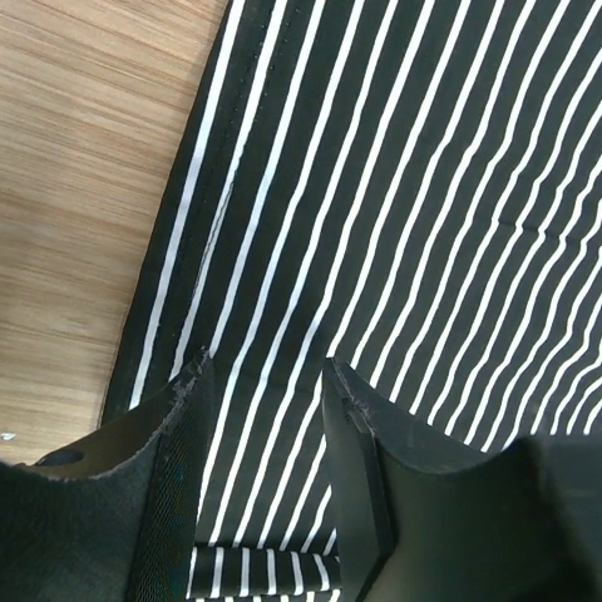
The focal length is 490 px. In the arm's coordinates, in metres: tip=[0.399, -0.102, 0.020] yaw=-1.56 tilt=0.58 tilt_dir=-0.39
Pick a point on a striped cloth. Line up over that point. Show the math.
Striped cloth: at (423, 191)
Going straight down, the gripper lands at: (263, 352)
Error right in the picture: about 0.052 m
Error up in the picture: about 0.049 m
Picture right, in the arm's axes = (cos(yaw), sin(yaw)) = (cos(-1.56), sin(-1.56)) = (0.011, -1.000)
Picture up, in the arm's axes = (-sin(yaw), cos(yaw)) = (1.000, 0.011)
Move = error right * picture right + error up * picture up = 0.052 * (0.011, -1.000) + 0.049 * (1.000, 0.011) = (0.050, -0.051) m
New position = tip + move = (0.399, -0.102) + (0.050, -0.051) = (0.449, -0.153) m
Distance to move = sqrt(0.050^2 + (-0.051)^2) = 0.071 m
Lined up already (within 0.02 m)? 0.071 >= 0.02, so no
